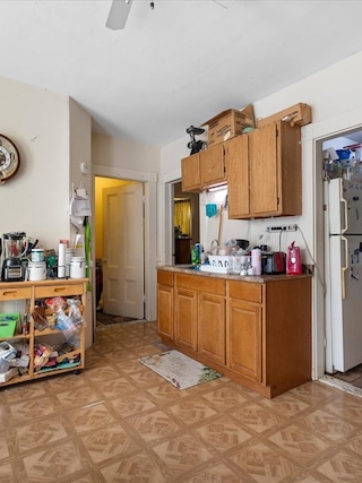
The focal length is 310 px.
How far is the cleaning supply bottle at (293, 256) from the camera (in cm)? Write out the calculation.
Endpoints: (294, 241), (294, 275)
Physical size ~ 29.4 cm
Size in the image = 275 - 241 = 34 px
Depth = focal length * physical size / size in the image = 310 * 29.4 / 34 = 268.1 cm
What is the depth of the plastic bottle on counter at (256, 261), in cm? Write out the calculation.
Endpoints: (256, 247), (256, 275)
Physical size ~ 24.1 cm
Size in the image = 275 - 247 = 28 px
Depth = focal length * physical size / size in the image = 310 * 24.1 / 28 = 266.8 cm
